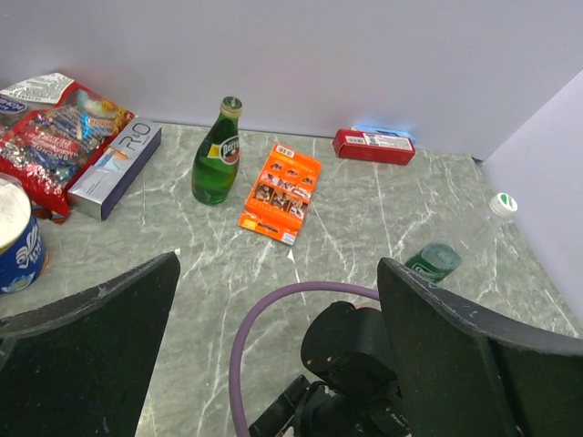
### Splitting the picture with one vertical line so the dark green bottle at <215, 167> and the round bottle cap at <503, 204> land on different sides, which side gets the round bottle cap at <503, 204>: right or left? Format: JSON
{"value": "right"}

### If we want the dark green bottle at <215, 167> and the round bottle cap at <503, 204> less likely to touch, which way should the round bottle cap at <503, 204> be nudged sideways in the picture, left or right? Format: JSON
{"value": "right"}

